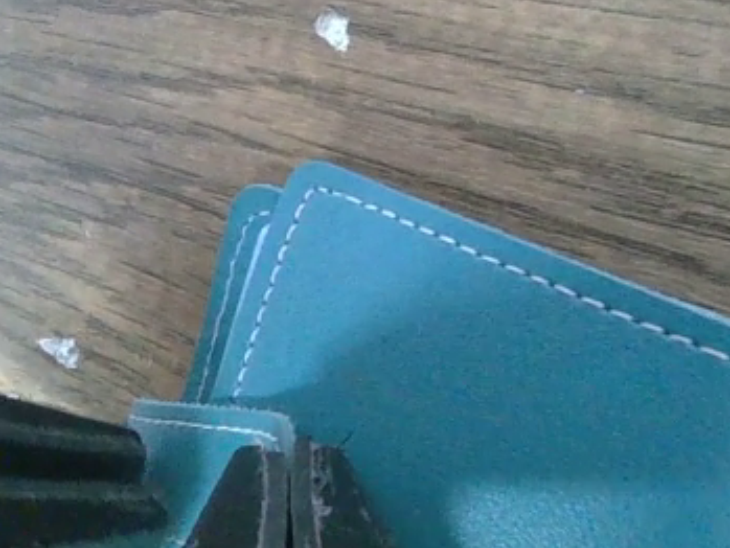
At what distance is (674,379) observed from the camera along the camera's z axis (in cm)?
8.7

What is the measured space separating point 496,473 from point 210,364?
0.048m

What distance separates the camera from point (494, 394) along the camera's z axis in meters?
0.095

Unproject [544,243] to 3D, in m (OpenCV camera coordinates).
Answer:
(0.023, -0.004, 0.110)

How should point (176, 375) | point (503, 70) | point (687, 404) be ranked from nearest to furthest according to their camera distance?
point (687, 404), point (503, 70), point (176, 375)

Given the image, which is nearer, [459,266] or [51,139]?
[459,266]

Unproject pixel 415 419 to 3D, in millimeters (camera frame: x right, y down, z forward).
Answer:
(6, 17, 99)

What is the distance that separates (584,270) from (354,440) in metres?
0.034

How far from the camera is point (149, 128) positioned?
13.5 centimetres

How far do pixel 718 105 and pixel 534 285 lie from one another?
3.2cm

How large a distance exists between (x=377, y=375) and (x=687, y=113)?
0.049 metres

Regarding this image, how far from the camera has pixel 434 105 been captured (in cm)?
11.5

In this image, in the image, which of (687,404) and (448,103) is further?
(448,103)

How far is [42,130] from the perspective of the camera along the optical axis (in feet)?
0.477

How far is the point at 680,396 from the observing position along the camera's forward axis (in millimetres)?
87

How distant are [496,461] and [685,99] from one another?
0.162 feet

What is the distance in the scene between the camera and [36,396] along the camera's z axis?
0.147m

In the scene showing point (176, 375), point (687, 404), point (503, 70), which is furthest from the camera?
point (176, 375)

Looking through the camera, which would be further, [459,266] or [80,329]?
[80,329]

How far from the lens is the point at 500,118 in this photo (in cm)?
11.1

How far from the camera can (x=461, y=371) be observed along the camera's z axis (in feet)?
0.318

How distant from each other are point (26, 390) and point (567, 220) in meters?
0.102

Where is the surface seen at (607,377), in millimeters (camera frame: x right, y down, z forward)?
(25, 11, 90)
